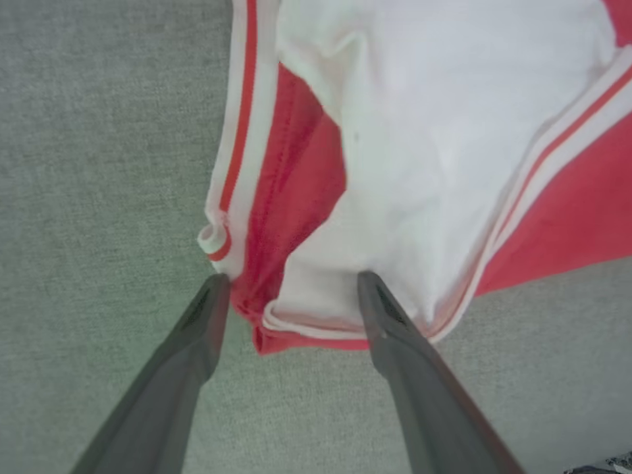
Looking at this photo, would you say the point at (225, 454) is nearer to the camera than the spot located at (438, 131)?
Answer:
No.
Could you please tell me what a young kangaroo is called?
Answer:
A young kangaroo is called a joey.
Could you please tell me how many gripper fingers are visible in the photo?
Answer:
There are two gripper fingers visible.
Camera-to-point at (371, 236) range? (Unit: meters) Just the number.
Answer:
0.107
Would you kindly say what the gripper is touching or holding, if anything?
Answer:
It appears to be touching the crumpled fabric.
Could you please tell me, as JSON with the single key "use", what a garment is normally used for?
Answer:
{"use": "wearing on the body"}
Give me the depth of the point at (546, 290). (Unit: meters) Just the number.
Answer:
0.131
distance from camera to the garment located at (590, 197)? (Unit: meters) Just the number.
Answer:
0.120
